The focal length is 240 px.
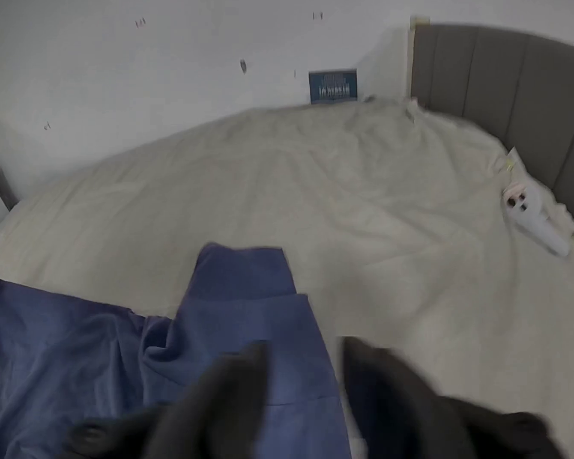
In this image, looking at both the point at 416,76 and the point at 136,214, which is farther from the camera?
the point at 416,76

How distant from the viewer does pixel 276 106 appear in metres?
0.820

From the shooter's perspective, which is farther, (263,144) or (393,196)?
(263,144)

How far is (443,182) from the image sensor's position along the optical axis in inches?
12.39

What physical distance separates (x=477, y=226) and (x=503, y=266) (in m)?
0.064

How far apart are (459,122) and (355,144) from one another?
0.276m

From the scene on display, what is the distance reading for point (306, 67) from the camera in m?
0.733

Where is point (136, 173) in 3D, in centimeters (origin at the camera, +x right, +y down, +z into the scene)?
(-39.4, -14.7, 55.2)

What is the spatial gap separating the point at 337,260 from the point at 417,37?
799 mm

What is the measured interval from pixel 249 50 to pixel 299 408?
92.6 centimetres

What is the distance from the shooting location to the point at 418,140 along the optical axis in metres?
0.426

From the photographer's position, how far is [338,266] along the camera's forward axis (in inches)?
9.76

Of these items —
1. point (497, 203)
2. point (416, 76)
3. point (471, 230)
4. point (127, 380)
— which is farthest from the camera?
point (416, 76)

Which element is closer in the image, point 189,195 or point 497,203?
point 497,203

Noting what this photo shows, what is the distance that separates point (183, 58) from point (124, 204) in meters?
0.590

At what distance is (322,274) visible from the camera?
0.804 feet

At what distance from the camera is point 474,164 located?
0.338 meters

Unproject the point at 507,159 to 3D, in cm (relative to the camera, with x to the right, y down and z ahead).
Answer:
(40.8, -13.6, 31.6)

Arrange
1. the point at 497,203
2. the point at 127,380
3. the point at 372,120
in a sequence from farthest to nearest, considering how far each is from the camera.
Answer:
the point at 372,120 → the point at 497,203 → the point at 127,380

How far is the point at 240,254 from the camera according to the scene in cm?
26.7

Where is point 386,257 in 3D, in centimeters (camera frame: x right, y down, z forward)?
(10.5, 3.0, 24.2)

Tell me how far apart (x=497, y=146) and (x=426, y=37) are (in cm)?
45.8

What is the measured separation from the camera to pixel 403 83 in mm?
760
